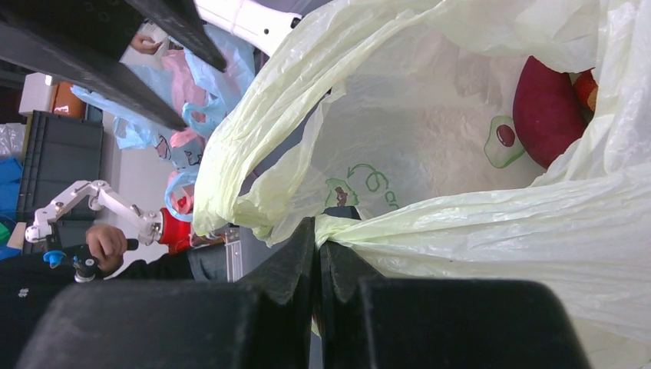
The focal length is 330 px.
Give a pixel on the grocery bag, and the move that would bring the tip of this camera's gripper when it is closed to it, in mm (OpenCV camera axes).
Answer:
(460, 223), offset (59, -2, -16)

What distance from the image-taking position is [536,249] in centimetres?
13.4

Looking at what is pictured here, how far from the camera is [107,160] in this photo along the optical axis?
206.3 cm

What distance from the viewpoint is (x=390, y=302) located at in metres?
0.031

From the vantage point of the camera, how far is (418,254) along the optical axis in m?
0.128

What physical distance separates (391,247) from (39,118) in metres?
2.481

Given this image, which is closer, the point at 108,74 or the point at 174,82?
the point at 108,74

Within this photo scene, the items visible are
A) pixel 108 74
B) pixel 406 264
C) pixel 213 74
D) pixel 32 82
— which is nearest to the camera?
pixel 406 264

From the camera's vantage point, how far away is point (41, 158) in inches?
72.73

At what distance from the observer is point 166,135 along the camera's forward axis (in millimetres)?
656

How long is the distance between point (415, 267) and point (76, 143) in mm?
2406

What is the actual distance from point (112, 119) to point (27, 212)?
2.451 feet

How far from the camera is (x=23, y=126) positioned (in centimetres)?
187.4

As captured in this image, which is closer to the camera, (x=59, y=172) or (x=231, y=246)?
(x=231, y=246)

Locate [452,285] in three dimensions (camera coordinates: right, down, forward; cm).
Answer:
(1.3, 1.0, 3.2)

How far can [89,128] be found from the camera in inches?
80.70

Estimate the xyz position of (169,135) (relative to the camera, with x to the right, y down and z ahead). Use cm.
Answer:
(-30.5, -9.6, 65.9)

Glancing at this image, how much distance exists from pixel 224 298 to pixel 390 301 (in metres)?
0.016
